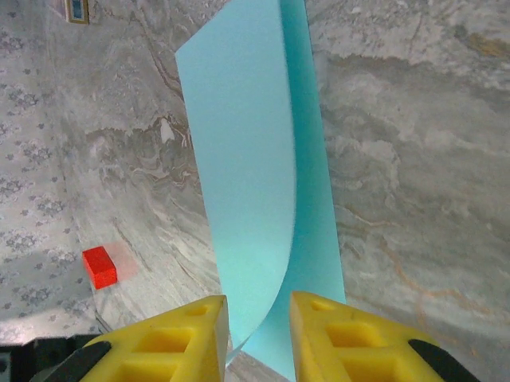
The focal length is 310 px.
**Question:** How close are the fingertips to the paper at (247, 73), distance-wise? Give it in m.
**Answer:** 0.107

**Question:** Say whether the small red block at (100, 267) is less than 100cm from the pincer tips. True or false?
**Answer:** true

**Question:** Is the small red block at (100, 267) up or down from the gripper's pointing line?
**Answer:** down

